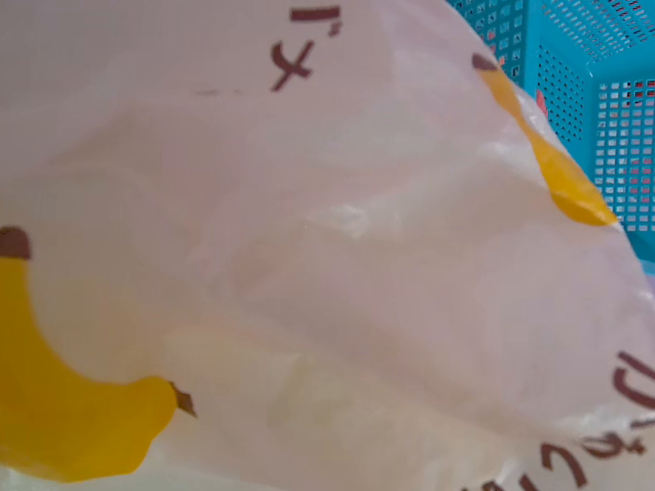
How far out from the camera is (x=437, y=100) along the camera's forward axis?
0.08 metres

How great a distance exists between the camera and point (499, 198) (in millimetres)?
78

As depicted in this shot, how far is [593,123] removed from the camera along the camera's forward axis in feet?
2.02

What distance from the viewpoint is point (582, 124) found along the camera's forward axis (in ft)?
1.99

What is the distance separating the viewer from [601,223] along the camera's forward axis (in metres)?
0.08

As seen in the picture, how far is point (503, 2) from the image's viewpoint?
1.227ft

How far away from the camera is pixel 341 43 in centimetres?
8.5
